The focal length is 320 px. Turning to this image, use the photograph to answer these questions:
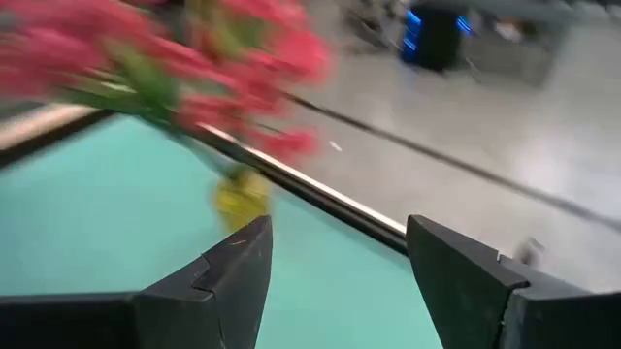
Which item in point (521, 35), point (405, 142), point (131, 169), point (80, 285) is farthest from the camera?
point (521, 35)

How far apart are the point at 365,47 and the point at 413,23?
24.07 inches

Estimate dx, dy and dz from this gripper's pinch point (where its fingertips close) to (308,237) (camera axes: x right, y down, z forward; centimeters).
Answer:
(-2.2, 6.7, 31.8)

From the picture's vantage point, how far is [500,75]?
2744 mm

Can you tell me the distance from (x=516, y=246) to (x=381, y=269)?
56.04 inches

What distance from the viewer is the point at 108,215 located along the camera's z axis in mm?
455

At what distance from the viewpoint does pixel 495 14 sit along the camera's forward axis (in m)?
2.45

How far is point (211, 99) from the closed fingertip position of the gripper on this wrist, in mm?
95

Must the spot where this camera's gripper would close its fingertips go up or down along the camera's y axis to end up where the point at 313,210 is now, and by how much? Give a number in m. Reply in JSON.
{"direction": "down", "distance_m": 0.034}

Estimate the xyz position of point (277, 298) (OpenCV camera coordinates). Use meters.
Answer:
(-0.045, 0.144, 0.366)

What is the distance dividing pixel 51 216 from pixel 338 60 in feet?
9.02

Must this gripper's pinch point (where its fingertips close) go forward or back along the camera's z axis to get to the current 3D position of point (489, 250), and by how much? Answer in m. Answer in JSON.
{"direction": "back", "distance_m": 0.031}

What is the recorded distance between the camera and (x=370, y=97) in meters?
2.44

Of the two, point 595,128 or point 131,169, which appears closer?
point 131,169

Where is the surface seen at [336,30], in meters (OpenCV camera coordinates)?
(0.219, -1.578, 3.432)

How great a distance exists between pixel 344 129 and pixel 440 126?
666 millimetres

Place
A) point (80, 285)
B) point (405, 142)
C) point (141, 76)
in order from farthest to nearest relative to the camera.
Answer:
point (405, 142) > point (80, 285) > point (141, 76)

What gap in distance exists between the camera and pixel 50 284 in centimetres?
37.7

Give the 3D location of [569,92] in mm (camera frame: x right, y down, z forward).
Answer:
(2079, -677, 2565)

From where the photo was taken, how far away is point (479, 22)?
8.574 ft

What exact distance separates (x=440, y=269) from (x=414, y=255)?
15 mm

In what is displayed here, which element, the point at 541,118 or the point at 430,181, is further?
the point at 541,118

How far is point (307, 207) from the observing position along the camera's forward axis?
0.47 meters

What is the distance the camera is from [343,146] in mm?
1990

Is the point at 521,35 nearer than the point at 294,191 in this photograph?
No

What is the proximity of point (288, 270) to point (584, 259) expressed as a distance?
1.69 m

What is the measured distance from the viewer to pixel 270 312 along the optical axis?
1.162 feet
